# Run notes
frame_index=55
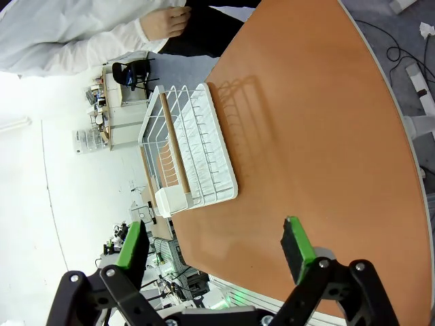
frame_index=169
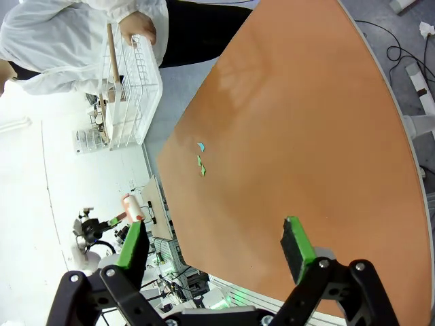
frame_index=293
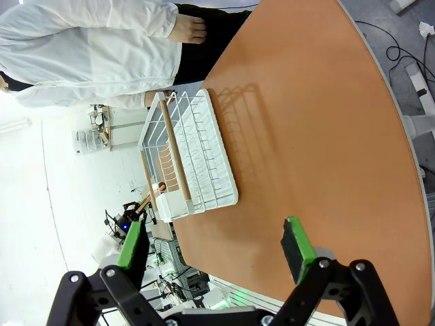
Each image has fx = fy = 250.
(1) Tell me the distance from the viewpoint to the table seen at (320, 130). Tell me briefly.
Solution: The table seen at (320, 130) sits 13.9 in from the camera.
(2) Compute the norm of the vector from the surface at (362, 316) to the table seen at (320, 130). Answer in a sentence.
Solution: As the crow flies, the surface at (362, 316) to the table seen at (320, 130) is 12.6 in.
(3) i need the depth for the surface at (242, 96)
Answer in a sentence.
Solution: From the viewpoint of this photo, the surface at (242, 96) is 20.9 in away.
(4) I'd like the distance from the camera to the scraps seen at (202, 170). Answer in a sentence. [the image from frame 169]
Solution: The scraps seen at (202, 170) lie at roughly 31.9 in from the camera.
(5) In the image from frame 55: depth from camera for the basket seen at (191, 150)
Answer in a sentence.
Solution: The image puts the basket seen at (191, 150) at a depth of 34.2 in.
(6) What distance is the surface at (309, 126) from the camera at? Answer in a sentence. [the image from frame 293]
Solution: By my estimate, the surface at (309, 126) is 14.7 in from the camera.
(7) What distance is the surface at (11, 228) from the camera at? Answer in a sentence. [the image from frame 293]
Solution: The distance between the camera and the surface at (11, 228) comes out to 131.2 in.
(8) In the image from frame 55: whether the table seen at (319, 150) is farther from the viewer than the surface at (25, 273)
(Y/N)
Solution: N
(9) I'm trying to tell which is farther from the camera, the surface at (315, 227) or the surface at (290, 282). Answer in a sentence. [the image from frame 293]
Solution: Of the two, the surface at (315, 227) and the surface at (290, 282), the farther is the surface at (290, 282).
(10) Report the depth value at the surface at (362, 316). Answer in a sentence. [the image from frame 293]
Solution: The distance from the camera to the surface at (362, 316) is 2.9 in.
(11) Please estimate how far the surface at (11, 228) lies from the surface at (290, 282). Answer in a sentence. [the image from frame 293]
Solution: The distance of the surface at (11, 228) from the surface at (290, 282) is about 197.0 in.
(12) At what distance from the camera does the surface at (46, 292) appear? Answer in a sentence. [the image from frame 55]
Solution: The surface at (46, 292) lies at roughly 131.1 in from the camera.
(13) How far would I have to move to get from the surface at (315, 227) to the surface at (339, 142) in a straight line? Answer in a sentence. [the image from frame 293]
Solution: The Euclidean distance from the surface at (315, 227) to the surface at (339, 142) measures 6.1 in.
